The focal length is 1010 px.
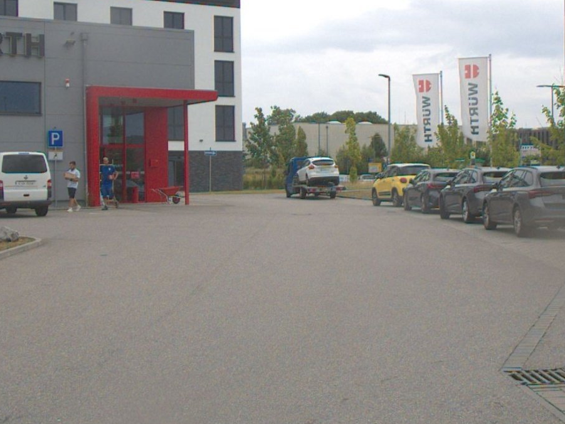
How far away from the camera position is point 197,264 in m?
16.1

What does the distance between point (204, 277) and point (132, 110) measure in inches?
1186

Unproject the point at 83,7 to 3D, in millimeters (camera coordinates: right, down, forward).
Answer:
(-13784, -13444, 69513)

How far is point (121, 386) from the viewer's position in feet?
23.3

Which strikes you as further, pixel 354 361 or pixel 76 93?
pixel 76 93

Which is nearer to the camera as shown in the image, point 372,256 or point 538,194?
point 372,256

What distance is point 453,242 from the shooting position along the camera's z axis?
66.6 feet

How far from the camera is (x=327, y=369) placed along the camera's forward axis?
7759 millimetres

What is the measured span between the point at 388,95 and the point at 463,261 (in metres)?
35.1

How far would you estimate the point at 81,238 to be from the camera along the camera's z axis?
74.8 feet

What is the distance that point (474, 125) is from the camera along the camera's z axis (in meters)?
49.2

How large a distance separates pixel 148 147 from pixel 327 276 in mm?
31053

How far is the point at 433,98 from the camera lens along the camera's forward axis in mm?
56071

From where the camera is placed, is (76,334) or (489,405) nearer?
(489,405)

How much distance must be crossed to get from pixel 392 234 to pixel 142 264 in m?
8.07

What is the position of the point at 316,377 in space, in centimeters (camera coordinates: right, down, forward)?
(25, 115, 746)

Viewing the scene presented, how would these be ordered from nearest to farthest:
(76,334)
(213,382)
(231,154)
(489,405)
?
(489,405) < (213,382) < (76,334) < (231,154)

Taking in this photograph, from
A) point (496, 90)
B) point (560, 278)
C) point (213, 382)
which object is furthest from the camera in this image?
point (496, 90)

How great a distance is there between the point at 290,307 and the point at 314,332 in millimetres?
1759

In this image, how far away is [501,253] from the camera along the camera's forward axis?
58.2ft

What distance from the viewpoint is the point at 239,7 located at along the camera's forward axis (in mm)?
75797

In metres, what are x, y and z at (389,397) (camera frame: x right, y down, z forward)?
(0.71, 1.17, 6.76)

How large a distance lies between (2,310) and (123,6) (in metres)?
62.3
